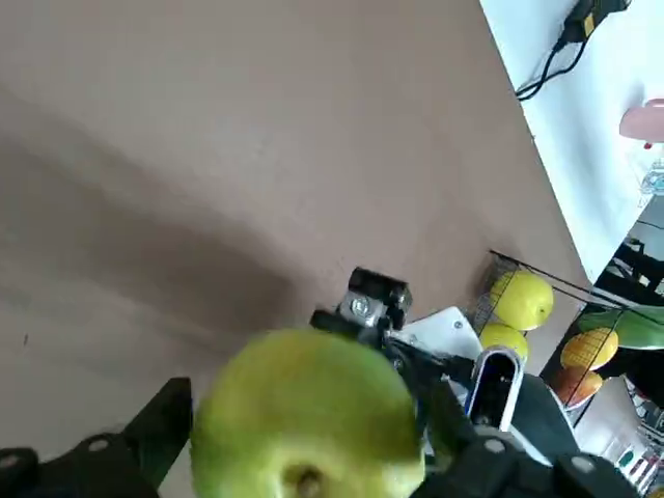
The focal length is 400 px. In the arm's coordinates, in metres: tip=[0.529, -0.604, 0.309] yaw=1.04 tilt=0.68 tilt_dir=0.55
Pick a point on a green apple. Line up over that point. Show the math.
Green apple: pixel (307, 415)
Going straight down, the gripper lands at: (312, 385)
Gap right in the image ≈ -0.019 m
Gap up in the image ≈ 0.018 m (measured parallel to the ground, though from here the point appears below the landing spot)
Image right, in the arm's axes = (cos(yaw), sin(yaw)) = (cos(1.04), sin(1.04)) = (0.506, 0.862)
Image up, in the arm's axes = (-sin(yaw), cos(yaw)) = (-0.862, 0.506)
Move = gap right * image right + gap up * image up = -0.019 * (0.506, 0.862) + 0.018 * (-0.862, 0.506) = (-0.025, -0.007) m
New position = tip + move = (0.529, -0.604) + (-0.025, -0.007) = (0.504, -0.611) m
Distance to move = sqrt((-0.025)^2 + (-0.007)^2) = 0.026 m
Lined up before the move (within 0.02 m)? 0.026 >= 0.02, so no
